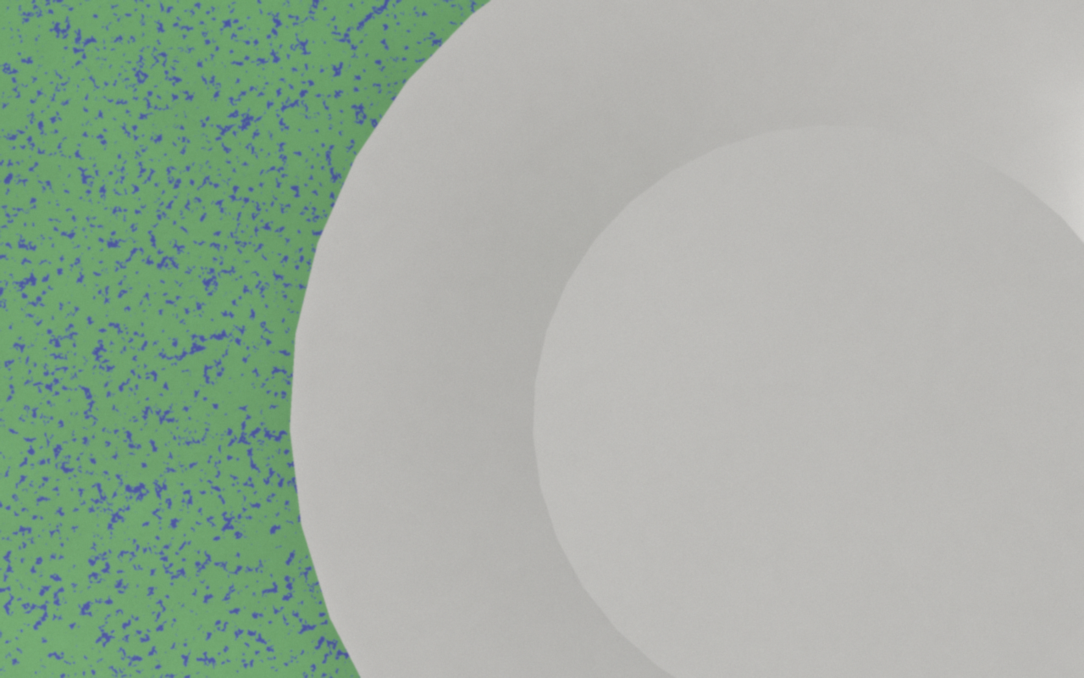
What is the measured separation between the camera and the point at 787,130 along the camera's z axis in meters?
0.534

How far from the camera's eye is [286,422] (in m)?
0.525

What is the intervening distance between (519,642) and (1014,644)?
0.267ft

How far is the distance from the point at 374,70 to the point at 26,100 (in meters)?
0.060

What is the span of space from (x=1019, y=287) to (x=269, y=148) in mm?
130

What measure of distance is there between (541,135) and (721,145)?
3.1cm

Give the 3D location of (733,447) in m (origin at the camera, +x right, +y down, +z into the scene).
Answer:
(0.032, 0.018, 0.520)

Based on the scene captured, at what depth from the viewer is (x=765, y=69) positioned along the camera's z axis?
53.2cm

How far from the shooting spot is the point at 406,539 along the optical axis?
50.6cm

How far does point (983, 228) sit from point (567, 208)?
0.232 feet

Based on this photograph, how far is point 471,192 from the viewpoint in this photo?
522 millimetres

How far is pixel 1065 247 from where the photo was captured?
0.529 metres

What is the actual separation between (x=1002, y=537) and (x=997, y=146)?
0.067 metres

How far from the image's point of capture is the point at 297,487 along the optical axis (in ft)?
1.656

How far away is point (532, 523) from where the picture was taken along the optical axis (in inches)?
20.27

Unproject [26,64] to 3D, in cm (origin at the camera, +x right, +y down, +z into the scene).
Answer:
(-8.9, -4.7, 54.0)

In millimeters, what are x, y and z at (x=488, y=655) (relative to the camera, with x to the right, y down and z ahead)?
(-9, 51, 503)

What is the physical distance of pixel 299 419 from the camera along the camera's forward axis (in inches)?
19.99
